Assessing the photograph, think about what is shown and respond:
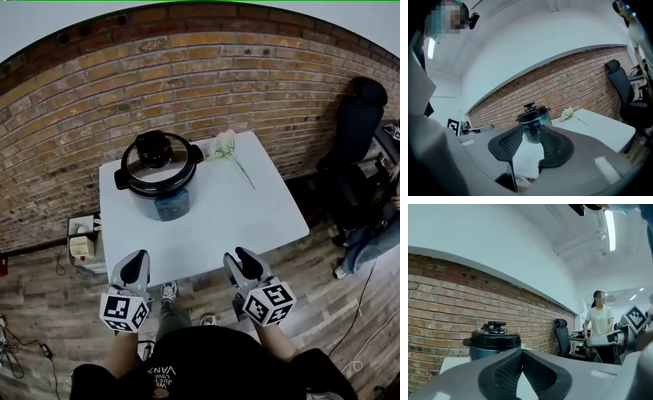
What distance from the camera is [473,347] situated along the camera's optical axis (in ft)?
0.720

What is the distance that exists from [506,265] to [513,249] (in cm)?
26.1

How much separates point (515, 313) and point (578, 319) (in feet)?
8.834

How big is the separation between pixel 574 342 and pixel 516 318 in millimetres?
1380

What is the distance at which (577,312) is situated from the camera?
8.129ft

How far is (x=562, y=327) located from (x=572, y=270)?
255.2cm

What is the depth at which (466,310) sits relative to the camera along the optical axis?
44.6 centimetres

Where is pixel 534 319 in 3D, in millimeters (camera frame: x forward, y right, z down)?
(976, 55, 220)

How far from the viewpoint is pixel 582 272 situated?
286.6 centimetres

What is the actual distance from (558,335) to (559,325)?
0.180 metres

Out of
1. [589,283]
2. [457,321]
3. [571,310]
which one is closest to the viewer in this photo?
[457,321]

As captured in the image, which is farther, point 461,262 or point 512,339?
point 461,262

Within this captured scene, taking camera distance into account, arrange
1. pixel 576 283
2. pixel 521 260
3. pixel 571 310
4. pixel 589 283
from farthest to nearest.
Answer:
1. pixel 576 283
2. pixel 589 283
3. pixel 571 310
4. pixel 521 260

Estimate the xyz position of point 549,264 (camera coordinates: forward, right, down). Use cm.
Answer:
(132.1, 33.1, -66.7)

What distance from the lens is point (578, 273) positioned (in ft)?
9.743

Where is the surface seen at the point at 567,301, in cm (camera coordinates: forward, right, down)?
(169.2, 81.9, -3.0)

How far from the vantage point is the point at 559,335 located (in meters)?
1.159

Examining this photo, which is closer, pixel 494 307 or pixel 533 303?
pixel 494 307

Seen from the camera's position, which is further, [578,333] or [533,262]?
[578,333]

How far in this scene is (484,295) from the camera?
57.1cm

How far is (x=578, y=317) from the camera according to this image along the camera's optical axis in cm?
260.8

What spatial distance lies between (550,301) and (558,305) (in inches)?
13.11

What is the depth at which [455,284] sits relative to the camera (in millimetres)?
413
